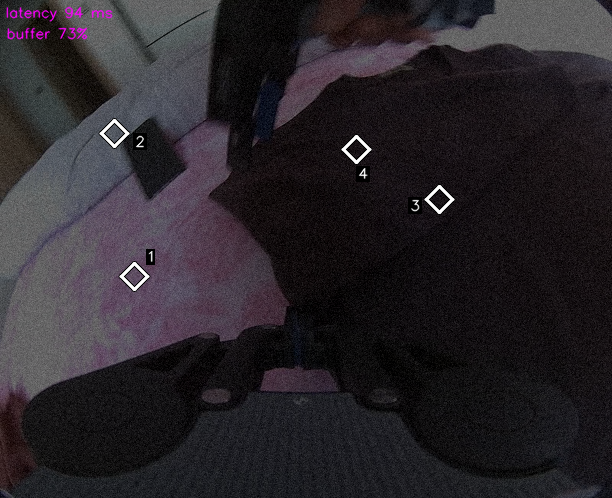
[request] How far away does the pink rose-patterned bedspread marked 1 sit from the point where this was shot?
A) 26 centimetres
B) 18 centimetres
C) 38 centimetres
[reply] A)
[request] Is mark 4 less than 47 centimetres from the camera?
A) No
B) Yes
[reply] B)
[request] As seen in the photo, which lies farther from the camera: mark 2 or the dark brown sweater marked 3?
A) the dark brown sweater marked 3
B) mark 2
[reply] B)
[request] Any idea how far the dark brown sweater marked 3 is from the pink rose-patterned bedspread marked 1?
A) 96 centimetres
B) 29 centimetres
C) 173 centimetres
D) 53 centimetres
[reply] B)
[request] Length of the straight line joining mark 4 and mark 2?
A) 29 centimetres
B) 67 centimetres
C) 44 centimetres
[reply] C)
